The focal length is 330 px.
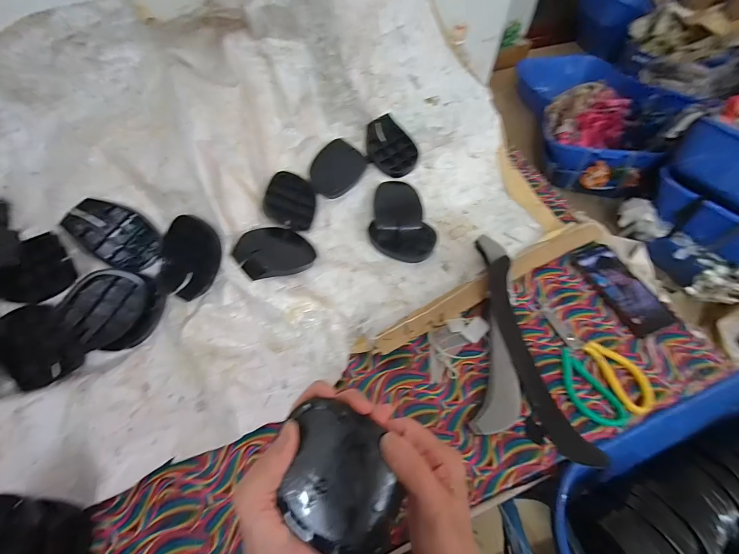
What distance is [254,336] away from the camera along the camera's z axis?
480 mm

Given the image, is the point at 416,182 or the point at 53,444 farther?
the point at 416,182

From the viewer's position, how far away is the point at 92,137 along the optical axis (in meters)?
0.54

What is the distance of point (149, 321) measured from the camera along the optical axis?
49.5cm

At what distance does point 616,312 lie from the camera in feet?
1.70

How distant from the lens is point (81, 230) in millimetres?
487

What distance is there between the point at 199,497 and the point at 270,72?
64.0cm

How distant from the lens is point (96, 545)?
35.8 cm

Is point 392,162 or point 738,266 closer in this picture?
point 392,162

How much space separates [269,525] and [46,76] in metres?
0.77

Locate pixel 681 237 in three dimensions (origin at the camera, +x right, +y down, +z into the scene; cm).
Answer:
(123.8, -15.6, 130.6)

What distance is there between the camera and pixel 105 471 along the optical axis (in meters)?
0.37

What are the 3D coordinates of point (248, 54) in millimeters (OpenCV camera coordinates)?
(-203, -372, 551)

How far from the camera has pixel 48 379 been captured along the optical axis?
0.45 meters

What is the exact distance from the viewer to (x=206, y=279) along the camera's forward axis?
509 millimetres

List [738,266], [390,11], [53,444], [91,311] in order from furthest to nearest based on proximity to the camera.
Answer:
[738,266] → [390,11] → [91,311] → [53,444]

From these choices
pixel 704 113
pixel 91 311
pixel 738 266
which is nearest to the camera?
pixel 91 311

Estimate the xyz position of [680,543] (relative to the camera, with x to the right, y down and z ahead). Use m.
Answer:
(0.364, 0.314, 0.387)

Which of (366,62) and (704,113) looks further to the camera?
(704,113)

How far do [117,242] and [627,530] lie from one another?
2.584ft

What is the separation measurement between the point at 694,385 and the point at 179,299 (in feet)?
2.46

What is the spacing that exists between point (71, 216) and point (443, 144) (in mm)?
617

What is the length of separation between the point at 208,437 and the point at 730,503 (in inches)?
29.78
